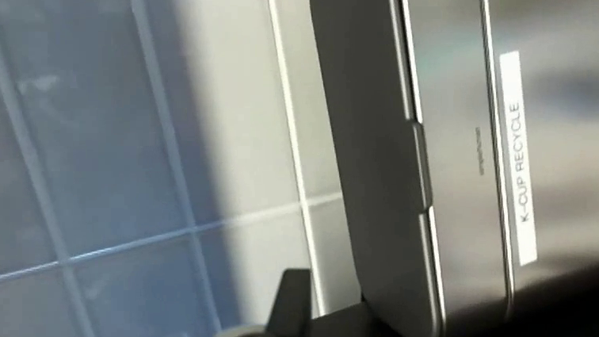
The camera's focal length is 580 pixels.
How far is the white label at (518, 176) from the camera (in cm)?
33.2
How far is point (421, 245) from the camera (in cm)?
32.1
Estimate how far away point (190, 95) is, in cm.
48.3
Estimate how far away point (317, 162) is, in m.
0.547
